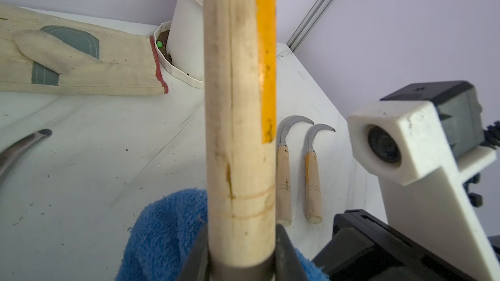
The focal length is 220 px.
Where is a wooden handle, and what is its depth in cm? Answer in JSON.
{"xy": [313, 191], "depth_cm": 36.1}
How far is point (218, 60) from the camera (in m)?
0.062
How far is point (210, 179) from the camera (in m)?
0.069
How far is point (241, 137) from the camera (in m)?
0.063
